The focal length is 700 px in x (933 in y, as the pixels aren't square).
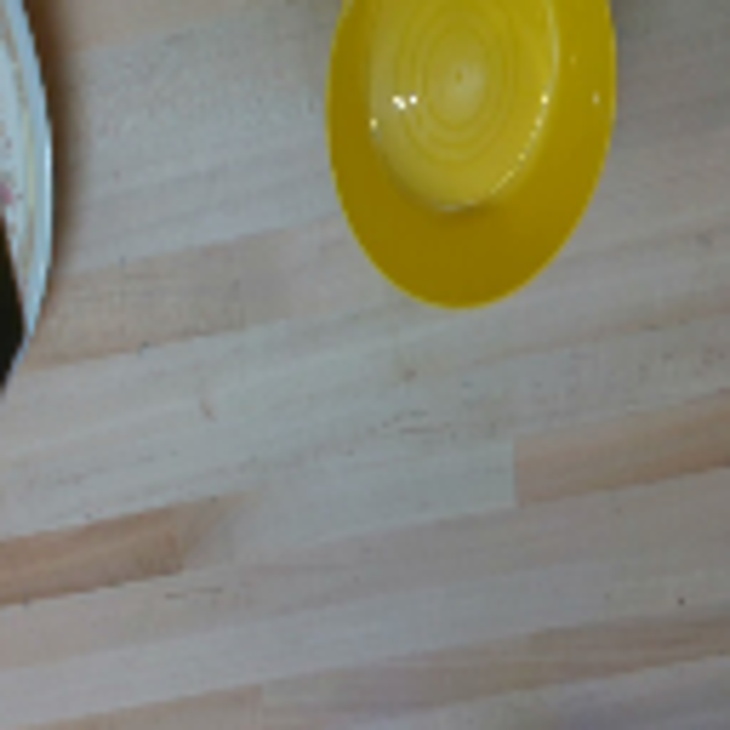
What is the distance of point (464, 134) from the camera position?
1.091 feet

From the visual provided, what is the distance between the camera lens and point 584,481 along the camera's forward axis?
0.394 m

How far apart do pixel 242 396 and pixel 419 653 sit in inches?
6.50

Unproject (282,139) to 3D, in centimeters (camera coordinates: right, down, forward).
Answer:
(-3.9, -7.8, 33.0)

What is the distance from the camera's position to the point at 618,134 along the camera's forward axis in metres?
0.330

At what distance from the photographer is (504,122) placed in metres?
0.331

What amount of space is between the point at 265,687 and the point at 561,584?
0.612 ft

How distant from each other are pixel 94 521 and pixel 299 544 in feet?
0.380

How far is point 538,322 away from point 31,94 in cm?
25.2

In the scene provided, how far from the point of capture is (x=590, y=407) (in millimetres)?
378

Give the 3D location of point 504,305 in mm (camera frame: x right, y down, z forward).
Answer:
(70, -22, 358)

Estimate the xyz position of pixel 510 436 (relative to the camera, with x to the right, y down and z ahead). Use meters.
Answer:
(0.079, 0.030, 0.383)

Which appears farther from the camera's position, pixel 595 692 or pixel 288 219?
pixel 595 692

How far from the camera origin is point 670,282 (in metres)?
0.355

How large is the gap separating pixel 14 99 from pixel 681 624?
41.9 cm

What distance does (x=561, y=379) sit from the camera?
37.2 centimetres

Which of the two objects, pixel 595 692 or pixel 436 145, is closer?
pixel 436 145

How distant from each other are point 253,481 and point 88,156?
15.1 centimetres

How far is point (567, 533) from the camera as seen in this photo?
0.405 metres

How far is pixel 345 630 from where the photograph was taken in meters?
0.426

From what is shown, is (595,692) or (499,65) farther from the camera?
(595,692)
